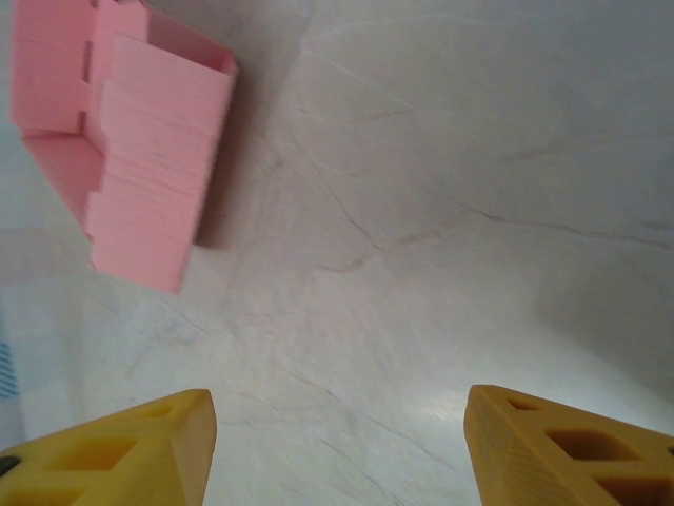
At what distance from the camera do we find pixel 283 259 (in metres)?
0.175

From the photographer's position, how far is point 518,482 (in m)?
0.068

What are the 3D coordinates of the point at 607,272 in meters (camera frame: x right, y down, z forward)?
(0.066, 0.004, 0.098)

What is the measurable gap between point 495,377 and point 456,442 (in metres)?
0.028

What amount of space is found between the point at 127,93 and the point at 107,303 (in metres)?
0.219

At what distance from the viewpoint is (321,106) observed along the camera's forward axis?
0.491ft

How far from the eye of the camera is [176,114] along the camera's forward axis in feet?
0.489

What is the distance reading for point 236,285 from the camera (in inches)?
7.85

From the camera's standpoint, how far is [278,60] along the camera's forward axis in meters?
0.161

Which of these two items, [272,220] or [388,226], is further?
[272,220]

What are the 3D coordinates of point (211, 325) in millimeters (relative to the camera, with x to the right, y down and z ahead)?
(-64, 38, 220)

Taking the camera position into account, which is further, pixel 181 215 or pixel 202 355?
pixel 202 355

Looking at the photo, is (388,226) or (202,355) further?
(202,355)

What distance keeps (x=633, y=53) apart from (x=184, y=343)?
0.771 feet

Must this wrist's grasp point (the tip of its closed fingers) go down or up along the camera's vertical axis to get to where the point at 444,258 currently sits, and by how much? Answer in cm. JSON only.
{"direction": "up", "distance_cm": 3.4}

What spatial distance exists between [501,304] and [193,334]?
175mm

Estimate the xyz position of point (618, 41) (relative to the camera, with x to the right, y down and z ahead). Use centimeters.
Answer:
(6.4, -4.7, 9.1)

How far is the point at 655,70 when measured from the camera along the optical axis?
0.288 ft

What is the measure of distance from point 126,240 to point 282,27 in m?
0.106

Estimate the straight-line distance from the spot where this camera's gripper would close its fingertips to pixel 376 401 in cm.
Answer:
6.3

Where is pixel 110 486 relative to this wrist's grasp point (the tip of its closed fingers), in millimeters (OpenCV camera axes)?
(-32, -3, -36)

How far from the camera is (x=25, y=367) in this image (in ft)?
1.774

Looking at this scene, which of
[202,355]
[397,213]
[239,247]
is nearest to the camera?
[397,213]

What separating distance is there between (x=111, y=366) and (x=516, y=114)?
13.35 inches

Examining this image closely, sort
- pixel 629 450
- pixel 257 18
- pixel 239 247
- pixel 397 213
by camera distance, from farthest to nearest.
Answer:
pixel 239 247 → pixel 257 18 → pixel 397 213 → pixel 629 450

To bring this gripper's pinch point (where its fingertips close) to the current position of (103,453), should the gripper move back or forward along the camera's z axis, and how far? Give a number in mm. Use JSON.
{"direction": "back", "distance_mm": 20}

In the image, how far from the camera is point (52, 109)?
26.8 cm
